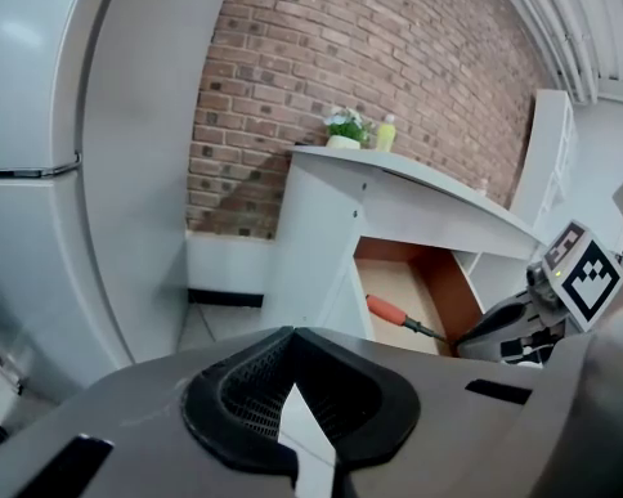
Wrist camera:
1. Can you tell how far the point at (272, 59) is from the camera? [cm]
Estimated at 48 centimetres.
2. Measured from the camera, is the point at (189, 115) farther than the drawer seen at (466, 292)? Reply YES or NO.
YES
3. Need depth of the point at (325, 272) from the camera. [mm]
The camera is 290 millimetres from the point at (325, 272).
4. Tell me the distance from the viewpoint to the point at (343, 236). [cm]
Approximately 25 centimetres.
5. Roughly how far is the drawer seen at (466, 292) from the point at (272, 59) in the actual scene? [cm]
I get 86 centimetres.
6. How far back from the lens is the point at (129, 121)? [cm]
Somewhere near 17 centimetres.
